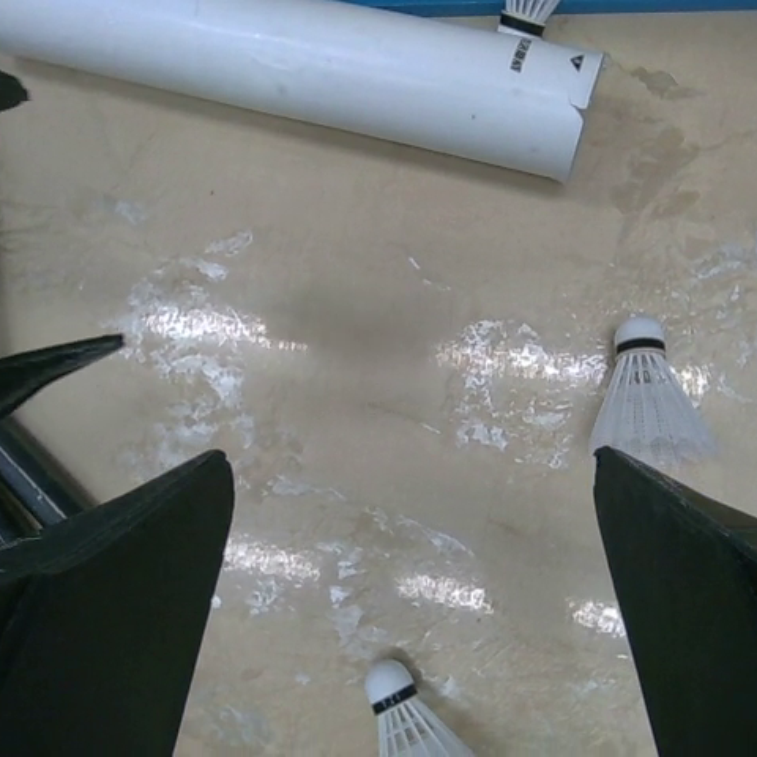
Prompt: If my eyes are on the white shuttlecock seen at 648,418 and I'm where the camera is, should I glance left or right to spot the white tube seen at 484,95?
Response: left

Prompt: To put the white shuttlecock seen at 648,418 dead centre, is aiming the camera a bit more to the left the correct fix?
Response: no

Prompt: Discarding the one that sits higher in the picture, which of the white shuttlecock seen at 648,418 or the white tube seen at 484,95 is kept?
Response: the white shuttlecock

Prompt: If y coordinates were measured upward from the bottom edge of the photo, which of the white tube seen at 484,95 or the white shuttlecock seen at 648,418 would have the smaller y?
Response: the white shuttlecock

